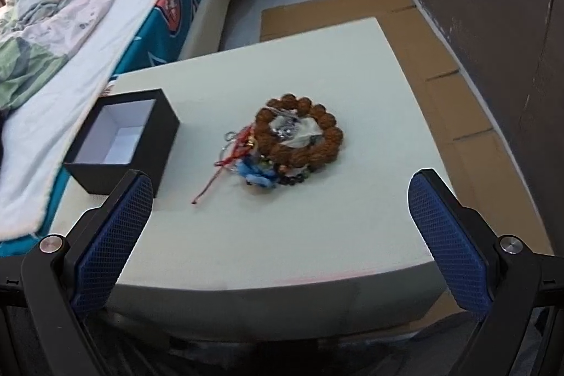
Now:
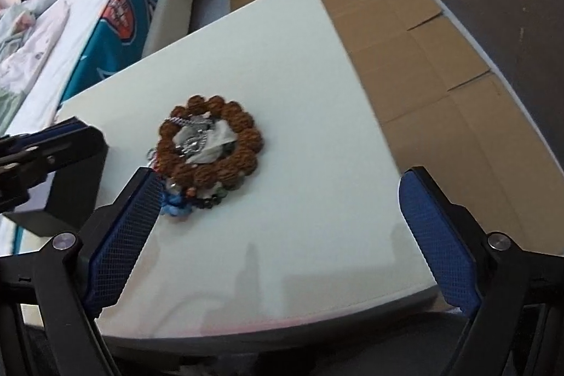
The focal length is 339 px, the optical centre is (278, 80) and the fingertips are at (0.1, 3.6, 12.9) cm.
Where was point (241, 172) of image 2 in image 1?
[325, 160]
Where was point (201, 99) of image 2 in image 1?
[293, 97]
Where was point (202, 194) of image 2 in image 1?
[290, 172]
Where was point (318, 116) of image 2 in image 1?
[388, 128]
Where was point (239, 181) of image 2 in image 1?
[321, 167]
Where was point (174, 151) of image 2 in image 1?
[272, 133]
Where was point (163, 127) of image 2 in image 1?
[261, 113]
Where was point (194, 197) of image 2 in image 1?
[283, 173]
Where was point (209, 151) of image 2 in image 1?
[300, 139]
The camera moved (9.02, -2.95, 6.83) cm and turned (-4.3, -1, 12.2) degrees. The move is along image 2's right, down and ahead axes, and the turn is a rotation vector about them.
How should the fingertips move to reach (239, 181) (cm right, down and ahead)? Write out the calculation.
In image 1: (321, 167)
Lens distortion: small
Corrected for the turn = (321, 167) rotated by (4.3, 1, -12.2) degrees = (341, 129)
Parallax in x = 341 − 239 = 102 px
Pixels from centre = 341 − 278 = 63 px
Depth = (focal length × move right − pixels from centre × move ahead) ÷ parallax = (339 × 9.02 − 63 × 6.83) ÷ 102 = (3057.78 − 430.29) ÷ 102 = 2627.49 ÷ 102 = 25.8 cm
Right of the camera ≈ -3.1 cm
Down from the camera ≈ 8.0 cm
From the fingertips = (right, down, depth) − fingertips = (-3.1, 8.0, 25.8) − (0.1, 3.6, 12.9) = (-3.2, 4.4, 12.9) cm
Between the fingers? no
